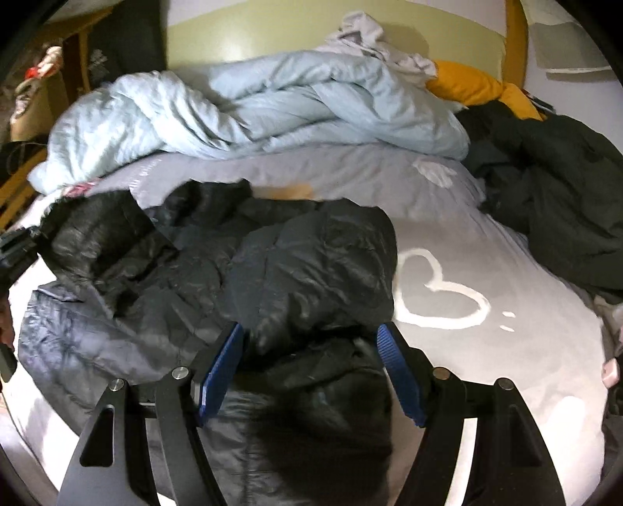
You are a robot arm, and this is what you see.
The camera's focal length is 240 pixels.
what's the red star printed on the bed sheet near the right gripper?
It's not a red star, it's a white heart outline.
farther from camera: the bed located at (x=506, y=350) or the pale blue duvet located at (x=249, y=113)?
the pale blue duvet
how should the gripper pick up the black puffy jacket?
Pinch a good fold of the fabric and lift slowly so the slippery material doesn't slide out.
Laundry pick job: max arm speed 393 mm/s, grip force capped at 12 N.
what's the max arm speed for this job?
393 mm/s
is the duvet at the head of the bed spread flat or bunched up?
It's bunched up in a crumpled heap.
